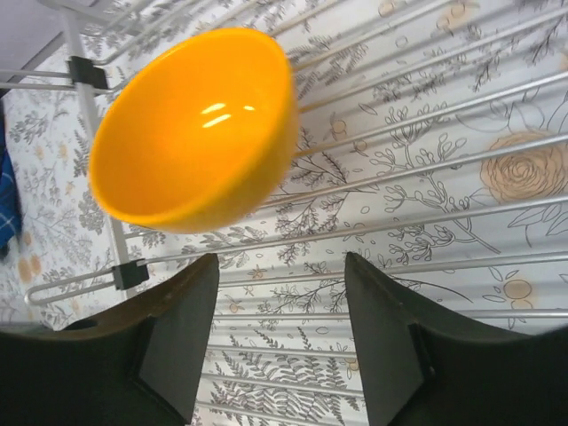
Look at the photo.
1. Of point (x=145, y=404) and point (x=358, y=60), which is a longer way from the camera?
Point (x=358, y=60)
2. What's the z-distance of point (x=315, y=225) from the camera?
24.8 centimeters
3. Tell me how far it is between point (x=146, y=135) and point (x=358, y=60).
13.8 centimeters
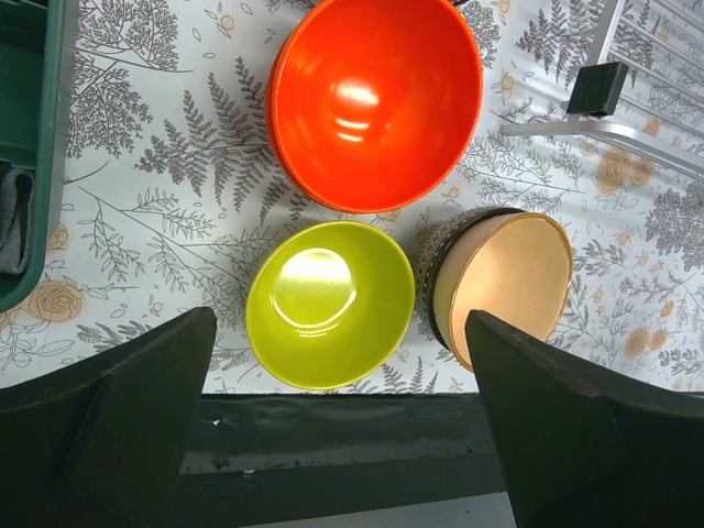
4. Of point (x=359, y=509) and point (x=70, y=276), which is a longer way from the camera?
Point (x=359, y=509)
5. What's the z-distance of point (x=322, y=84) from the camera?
22.5 centimeters
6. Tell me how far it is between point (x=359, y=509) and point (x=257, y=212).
29.6 centimeters
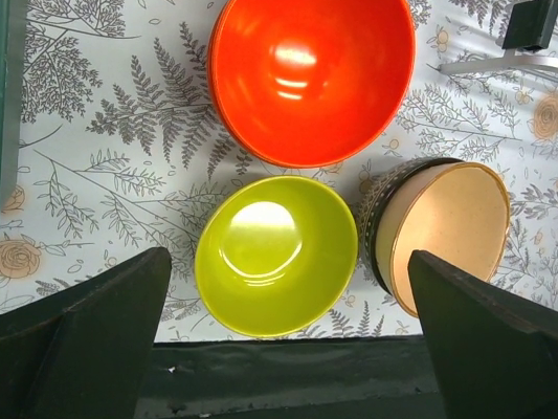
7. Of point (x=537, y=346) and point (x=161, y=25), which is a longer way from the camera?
Point (x=161, y=25)
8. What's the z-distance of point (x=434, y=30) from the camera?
32.1 centimeters
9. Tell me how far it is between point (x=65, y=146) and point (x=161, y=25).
9.5 centimeters
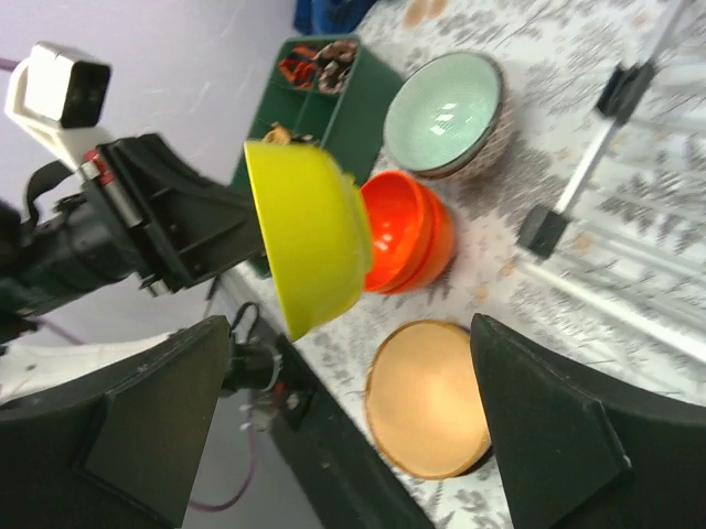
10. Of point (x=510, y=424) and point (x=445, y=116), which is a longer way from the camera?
Point (x=445, y=116)
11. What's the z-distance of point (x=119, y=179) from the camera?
25.3 centimeters
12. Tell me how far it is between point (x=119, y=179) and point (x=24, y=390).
36.0 centimeters
